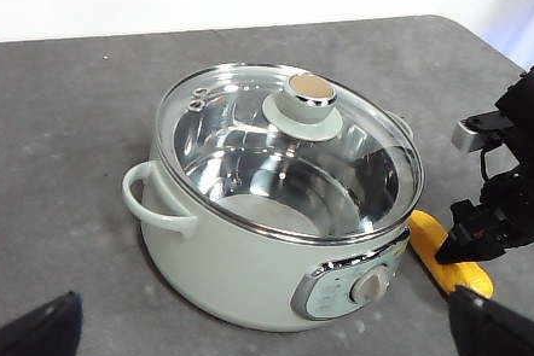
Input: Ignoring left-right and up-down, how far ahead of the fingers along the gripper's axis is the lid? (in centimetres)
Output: The remaining forward travel before the fingers are even with the lid is 43.2cm.
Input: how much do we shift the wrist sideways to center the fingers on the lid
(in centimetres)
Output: I need to move sideways to line up with the lid, and the move is 1.4cm right.
